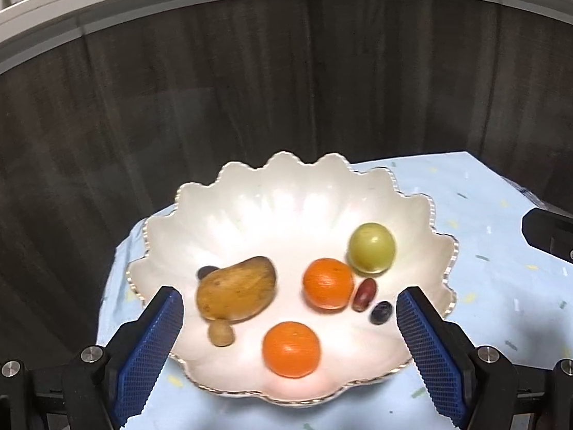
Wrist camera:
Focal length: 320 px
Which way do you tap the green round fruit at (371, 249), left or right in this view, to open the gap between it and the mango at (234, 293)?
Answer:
right
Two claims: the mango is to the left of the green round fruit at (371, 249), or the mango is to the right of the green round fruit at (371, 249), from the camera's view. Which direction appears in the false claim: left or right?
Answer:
right
